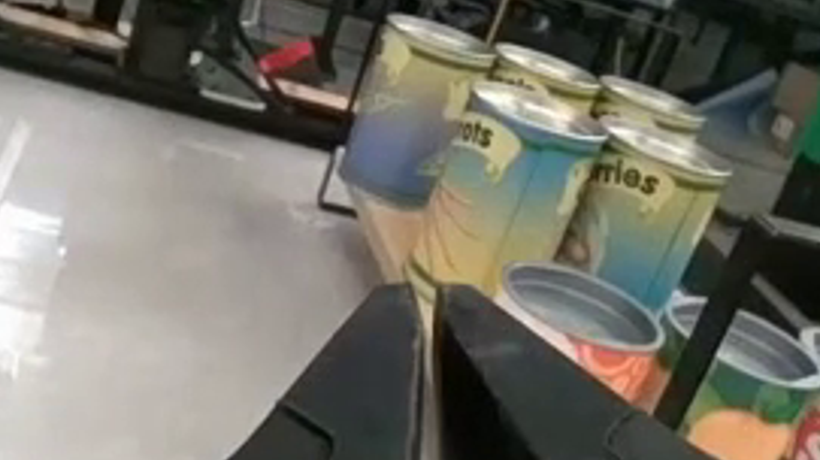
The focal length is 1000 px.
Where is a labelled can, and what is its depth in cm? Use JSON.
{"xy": [428, 68], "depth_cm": 54.8}
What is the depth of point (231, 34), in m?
0.779
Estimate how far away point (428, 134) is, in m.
0.560
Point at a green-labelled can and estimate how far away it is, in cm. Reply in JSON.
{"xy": [521, 155], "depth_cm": 43.7}
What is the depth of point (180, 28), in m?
0.738
